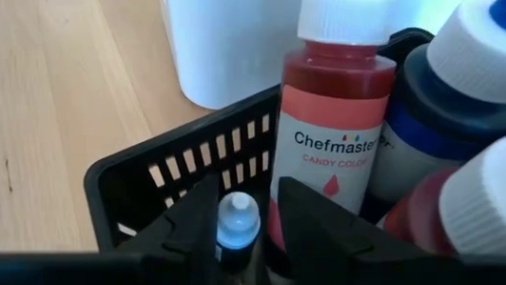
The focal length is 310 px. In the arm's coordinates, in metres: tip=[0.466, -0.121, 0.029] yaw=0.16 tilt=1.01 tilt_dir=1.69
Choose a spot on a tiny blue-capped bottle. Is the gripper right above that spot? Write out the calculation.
Tiny blue-capped bottle: pixel (238, 217)
Spot straight below the gripper: (251, 192)
Gap right in the picture ≈ -0.005 m
Gap up in the picture ≈ -0.009 m
Picture right, in the arm's axes = (cos(yaw), sin(yaw)) = (cos(0.16), sin(0.16)) = (0.987, 0.159)
Picture up, in the arm's axes = (-sin(yaw), cos(yaw)) = (-0.159, 0.987)
Move = gap right · picture right + gap up · picture up = -0.005 · (0.987, 0.159) + (-0.009) · (-0.159, 0.987) = (-0.004, -0.010) m
Goal = tip + move = (0.466, -0.121) + (-0.004, -0.010) = (0.462, -0.131) m
Distance to move = √((-0.004)² + (-0.010)²) = 0.011 m
Lined up (within 0.02 m)? 0.011 < 0.02, so yes
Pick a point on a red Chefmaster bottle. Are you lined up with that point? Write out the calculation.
Red Chefmaster bottle: pixel (329, 111)
Spot straight below the gripper: (251, 192)
Gap right in the picture ≈ 0.020 m
Gap up in the picture ≈ 0.012 m
Picture right, in the arm's axes = (cos(yaw), sin(yaw)) = (cos(0.16), sin(0.16)) = (0.987, 0.159)
Picture up, in the arm's axes = (-sin(yaw), cos(yaw)) = (-0.159, 0.987)
Move = gap right · picture right + gap up · picture up = 0.020 · (0.987, 0.159) + 0.012 · (-0.159, 0.987) = (0.018, 0.015) m
Goal = tip + move = (0.466, -0.121) + (0.018, 0.015) = (0.484, -0.106) m
Distance to move = √(0.018² + 0.015²) = 0.023 m
Lined up (within 0.02 m)? 0.023 ≥ 0.02, so no
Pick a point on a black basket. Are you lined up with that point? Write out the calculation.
Black basket: pixel (165, 182)
Spot straight below the gripper: (251, 192)
Gap right in the picture ≈ -0.031 m
Gap up in the picture ≈ 0.007 m
Picture right, in the arm's axes = (cos(yaw), sin(yaw)) = (cos(0.16), sin(0.16)) = (0.987, 0.159)
Picture up, in the arm's axes = (-sin(yaw), cos(yaw)) = (-0.159, 0.987)
Move = gap right · picture right + gap up · picture up = -0.031 · (0.987, 0.159) + 0.007 · (-0.159, 0.987) = (-0.032, 0.002) m
Goal = tip + move = (0.466, -0.121) + (-0.032, 0.002) = (0.434, -0.119) m
Distance to move = √((-0.032)² + 0.002²) = 0.032 m
Lined up (within 0.02 m)? 0.032 ≥ 0.02, so no
